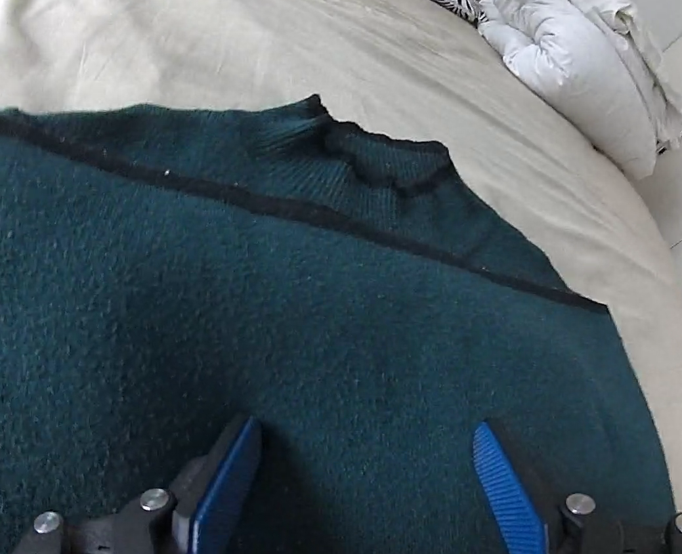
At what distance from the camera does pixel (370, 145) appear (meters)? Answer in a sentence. From where the picture was taken, pixel (370, 145) is about 0.224 metres away.
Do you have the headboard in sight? no
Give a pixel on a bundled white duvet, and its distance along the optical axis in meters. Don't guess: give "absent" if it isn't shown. (574, 39), 0.756 metres
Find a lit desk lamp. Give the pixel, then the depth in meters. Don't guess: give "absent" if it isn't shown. absent
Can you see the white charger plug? no
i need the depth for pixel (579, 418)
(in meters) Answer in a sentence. The z-distance from the camera to pixel (579, 418) is 0.184 metres.
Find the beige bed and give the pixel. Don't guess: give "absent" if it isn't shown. (135, 7)
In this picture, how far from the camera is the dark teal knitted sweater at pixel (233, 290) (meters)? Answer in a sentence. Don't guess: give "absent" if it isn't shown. The dark teal knitted sweater at pixel (233, 290) has a depth from the camera of 0.131 metres.
